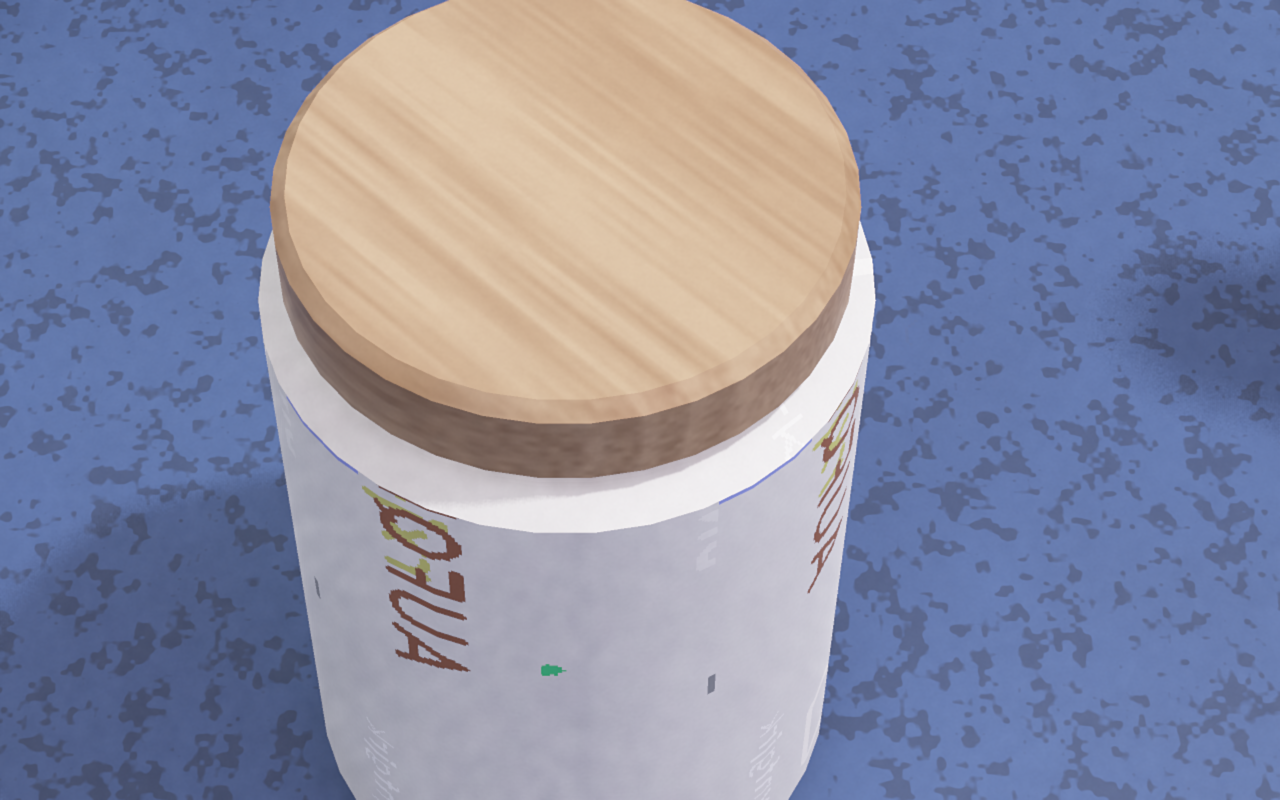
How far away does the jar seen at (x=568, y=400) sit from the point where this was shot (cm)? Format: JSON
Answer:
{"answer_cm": 31.2}
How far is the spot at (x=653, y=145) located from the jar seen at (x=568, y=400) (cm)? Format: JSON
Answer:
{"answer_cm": 4.2}
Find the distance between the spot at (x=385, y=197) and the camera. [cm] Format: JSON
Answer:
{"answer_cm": 33.1}
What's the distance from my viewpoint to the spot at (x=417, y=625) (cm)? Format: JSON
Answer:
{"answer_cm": 35.0}
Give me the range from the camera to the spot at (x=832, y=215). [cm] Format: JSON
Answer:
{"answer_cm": 33.0}
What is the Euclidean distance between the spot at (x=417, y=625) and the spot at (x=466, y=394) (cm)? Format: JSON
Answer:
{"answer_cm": 4.9}
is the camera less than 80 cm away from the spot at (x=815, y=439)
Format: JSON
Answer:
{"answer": true}
